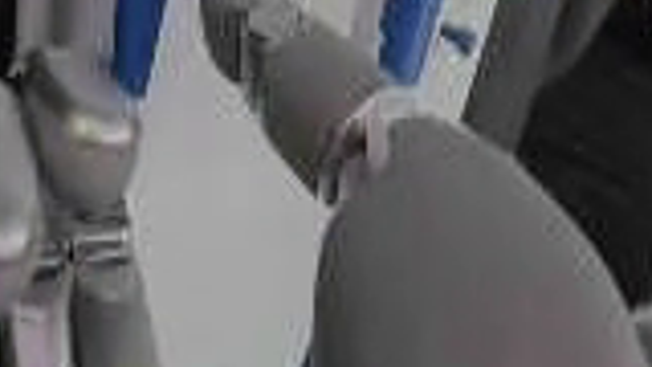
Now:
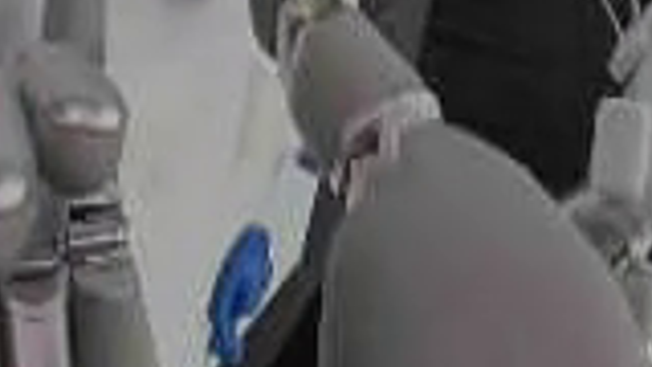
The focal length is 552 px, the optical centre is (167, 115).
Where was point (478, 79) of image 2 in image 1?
[570, 187]
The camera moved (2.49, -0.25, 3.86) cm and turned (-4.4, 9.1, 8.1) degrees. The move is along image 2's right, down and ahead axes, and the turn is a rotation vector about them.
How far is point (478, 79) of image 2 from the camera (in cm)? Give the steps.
Match in image 1: (570, 187)
Lens distortion: too large to triangulate
Depth by eye ≈ 175.6 cm
